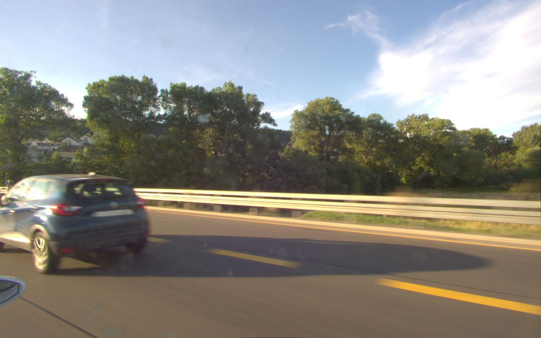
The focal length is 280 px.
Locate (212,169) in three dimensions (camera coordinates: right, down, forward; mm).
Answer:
(-12183, -955, 57449)

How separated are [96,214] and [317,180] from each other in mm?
64591

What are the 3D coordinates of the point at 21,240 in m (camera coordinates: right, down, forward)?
(-4.30, 1.10, 4.76)

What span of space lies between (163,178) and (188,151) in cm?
774

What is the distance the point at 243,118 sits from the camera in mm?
69165

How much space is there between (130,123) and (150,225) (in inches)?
2600

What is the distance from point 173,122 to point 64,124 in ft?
69.1

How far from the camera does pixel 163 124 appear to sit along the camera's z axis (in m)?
65.5

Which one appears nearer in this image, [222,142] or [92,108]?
[92,108]

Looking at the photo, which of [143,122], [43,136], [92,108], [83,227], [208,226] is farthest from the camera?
[143,122]

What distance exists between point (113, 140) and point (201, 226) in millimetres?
65028

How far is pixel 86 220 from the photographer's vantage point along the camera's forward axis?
4131 millimetres

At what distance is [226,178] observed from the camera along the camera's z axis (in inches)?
2330

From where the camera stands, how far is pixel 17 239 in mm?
4778

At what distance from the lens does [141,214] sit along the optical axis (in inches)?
187

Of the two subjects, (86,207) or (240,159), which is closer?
(86,207)

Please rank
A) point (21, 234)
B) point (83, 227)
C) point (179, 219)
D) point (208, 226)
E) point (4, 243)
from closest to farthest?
point (83, 227), point (21, 234), point (4, 243), point (208, 226), point (179, 219)

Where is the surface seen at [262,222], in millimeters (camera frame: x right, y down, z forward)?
(-278, 1620, 9651)

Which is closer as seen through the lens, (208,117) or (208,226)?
(208,226)

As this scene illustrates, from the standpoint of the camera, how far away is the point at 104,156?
64169 millimetres

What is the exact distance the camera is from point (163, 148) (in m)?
56.6

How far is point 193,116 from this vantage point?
244 feet

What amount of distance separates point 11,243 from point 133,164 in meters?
54.5
